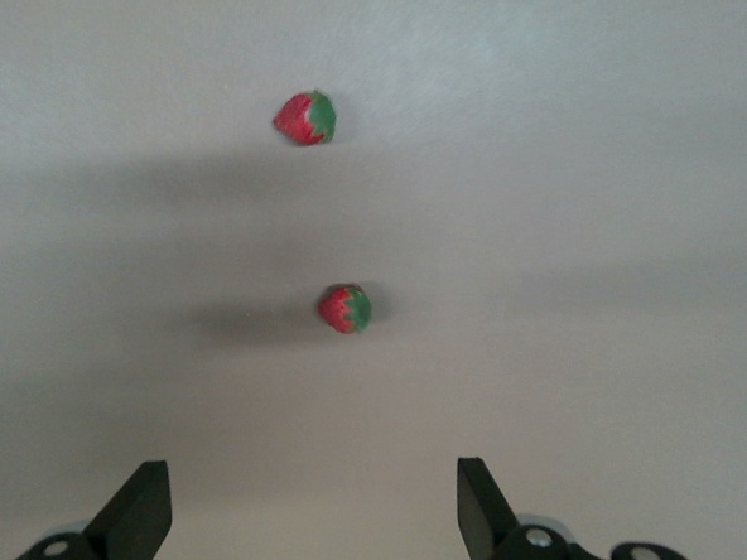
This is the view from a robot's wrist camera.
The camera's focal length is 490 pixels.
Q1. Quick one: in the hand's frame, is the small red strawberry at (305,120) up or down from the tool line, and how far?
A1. It's 14 centimetres up in the gripper's frame.

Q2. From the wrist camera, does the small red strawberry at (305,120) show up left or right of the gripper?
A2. The small red strawberry at (305,120)? left.

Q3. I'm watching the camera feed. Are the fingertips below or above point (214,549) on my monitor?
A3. The fingertips appear above point (214,549) in the picture.

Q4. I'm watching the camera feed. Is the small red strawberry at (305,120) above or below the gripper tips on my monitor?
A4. The small red strawberry at (305,120) appears above the gripper tips in the picture.

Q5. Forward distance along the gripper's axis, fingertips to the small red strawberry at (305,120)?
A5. Looks like 13 centimetres.

